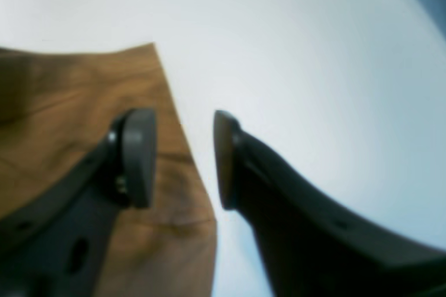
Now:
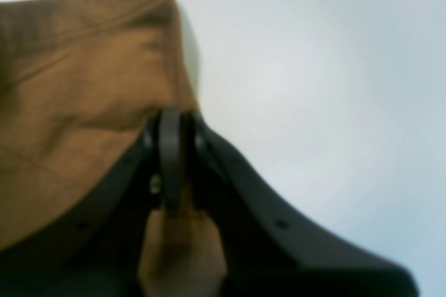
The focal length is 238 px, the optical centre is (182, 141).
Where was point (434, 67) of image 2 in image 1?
[314, 113]
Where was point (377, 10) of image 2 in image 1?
[278, 78]
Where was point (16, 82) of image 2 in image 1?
[32, 112]
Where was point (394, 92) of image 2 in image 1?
[293, 128]
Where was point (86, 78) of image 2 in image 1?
[89, 114]
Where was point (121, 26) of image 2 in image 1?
[117, 79]
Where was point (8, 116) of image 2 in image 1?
[20, 142]
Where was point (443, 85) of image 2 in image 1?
[320, 124]
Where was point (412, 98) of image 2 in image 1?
[304, 132]
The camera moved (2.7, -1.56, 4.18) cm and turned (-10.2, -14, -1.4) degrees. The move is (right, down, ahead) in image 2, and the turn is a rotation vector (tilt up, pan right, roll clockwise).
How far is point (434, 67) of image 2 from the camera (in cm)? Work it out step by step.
Same point in image 1: (314, 113)
Lens distortion: too large to triangulate
Depth by eye: about 13.4 cm
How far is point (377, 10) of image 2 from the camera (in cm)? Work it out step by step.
Same point in image 1: (278, 78)
Lens distortion: small
With the camera's turn undone = (278, 78) rotated by (10.2, 14, 1.4) degrees = (368, 19)
Disparity in x = 368 - 377 = -9 px, too small to triangulate
Depth by eye: about 12.6 cm
